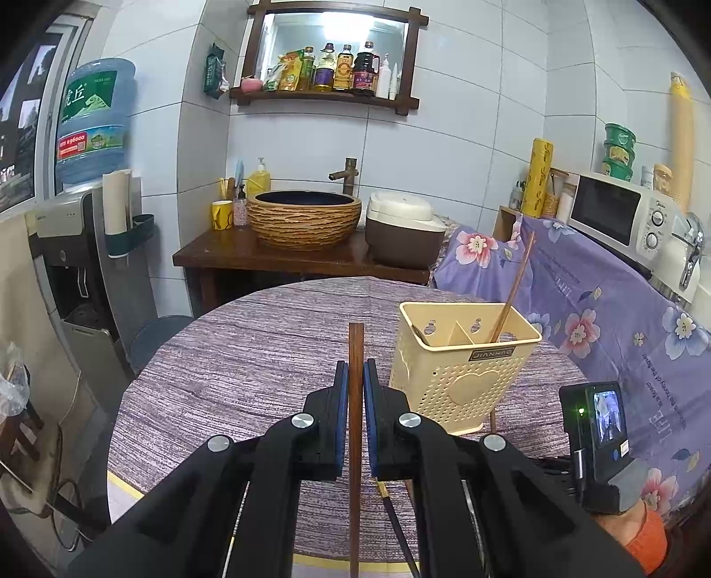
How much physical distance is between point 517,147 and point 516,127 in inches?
4.18

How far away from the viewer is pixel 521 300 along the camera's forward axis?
85.3cm

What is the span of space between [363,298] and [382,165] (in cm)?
75.0

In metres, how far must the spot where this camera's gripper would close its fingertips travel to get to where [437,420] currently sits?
0.198

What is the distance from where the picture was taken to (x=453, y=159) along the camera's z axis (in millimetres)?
1054

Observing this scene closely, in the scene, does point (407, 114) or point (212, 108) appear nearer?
point (212, 108)

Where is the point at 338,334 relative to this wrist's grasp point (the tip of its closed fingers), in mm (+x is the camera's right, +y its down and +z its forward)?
(-29, 26, 333)

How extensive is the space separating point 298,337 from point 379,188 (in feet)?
2.895

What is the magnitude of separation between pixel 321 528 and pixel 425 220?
709 millimetres

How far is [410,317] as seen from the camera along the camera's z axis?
0.878 feet

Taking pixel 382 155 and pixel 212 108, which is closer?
pixel 212 108

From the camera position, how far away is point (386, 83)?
2.670 ft

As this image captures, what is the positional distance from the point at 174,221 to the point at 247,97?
59.4 centimetres

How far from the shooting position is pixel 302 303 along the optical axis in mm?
536

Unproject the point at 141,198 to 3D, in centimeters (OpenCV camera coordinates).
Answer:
(-71.6, -33.4, 65.6)

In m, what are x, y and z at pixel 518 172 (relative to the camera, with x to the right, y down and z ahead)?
(0.807, -0.627, 1.076)

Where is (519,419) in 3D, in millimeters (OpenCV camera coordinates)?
(236, 175, 314)

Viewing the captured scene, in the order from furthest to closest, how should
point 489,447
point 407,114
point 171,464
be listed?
point 407,114
point 171,464
point 489,447

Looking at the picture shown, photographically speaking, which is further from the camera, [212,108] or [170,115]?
[212,108]

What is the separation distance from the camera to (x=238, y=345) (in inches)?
15.86

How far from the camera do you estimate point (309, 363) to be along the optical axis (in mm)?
391

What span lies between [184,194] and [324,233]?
498 millimetres

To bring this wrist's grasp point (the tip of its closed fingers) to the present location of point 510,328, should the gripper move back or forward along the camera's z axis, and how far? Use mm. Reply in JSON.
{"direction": "forward", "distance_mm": 145}

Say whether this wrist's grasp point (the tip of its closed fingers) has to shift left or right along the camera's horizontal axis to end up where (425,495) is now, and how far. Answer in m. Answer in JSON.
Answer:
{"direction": "right", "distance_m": 0.017}

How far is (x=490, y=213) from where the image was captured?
118.1 centimetres

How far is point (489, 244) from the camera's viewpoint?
2.497ft

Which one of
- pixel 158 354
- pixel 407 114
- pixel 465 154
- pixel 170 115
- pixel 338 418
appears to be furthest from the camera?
pixel 465 154
